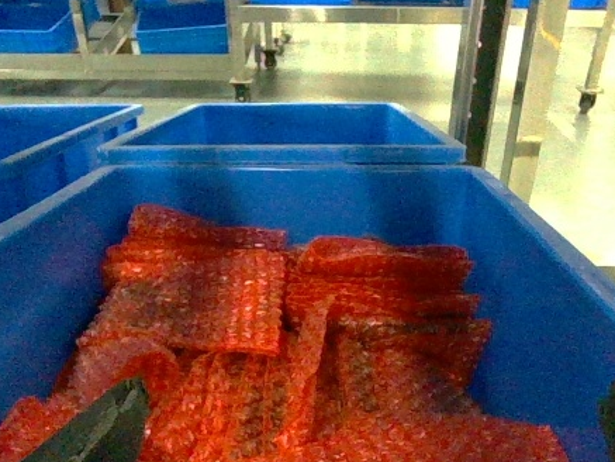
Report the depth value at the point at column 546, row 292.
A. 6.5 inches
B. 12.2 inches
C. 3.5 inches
B. 12.2 inches
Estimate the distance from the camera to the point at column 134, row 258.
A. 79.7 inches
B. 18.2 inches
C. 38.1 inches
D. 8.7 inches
B. 18.2 inches
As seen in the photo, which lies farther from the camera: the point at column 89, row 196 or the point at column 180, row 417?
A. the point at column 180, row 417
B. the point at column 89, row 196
B. the point at column 89, row 196
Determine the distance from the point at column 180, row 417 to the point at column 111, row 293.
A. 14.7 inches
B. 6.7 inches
B. 6.7 inches
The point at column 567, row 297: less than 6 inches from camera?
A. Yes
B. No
B. No
